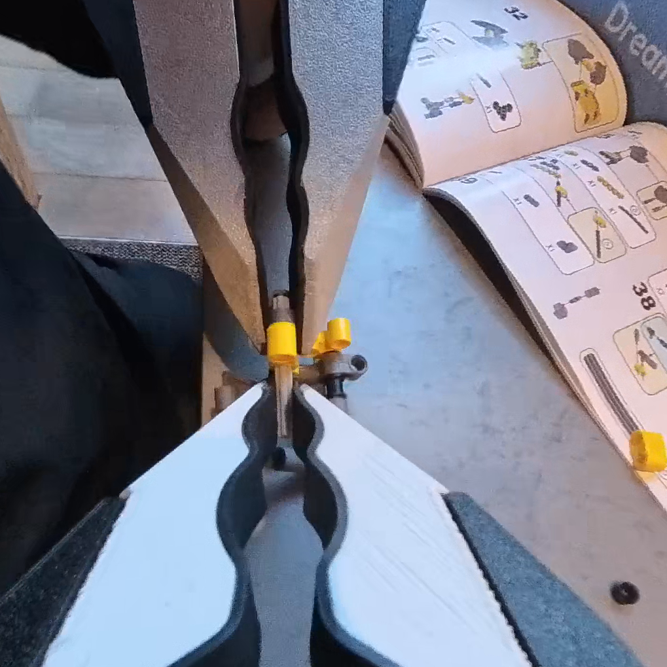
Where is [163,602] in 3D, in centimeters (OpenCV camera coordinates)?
(-2.4, 3.9, 6.6)

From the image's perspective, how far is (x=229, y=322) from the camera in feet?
0.675

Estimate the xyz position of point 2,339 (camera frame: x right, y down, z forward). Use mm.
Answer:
(-85, 3, 129)

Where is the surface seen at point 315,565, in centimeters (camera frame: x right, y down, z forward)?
(-0.7, 7.7, 15.8)

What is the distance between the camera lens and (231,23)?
0.150 metres

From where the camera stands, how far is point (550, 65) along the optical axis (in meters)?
0.303

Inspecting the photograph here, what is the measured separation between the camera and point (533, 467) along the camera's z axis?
0.642 feet

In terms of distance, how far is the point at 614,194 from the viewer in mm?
267

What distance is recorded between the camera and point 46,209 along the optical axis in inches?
42.98

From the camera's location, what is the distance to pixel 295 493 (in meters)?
0.171

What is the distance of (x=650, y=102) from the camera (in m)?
0.306

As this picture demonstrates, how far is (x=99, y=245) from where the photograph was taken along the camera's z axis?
105.1cm
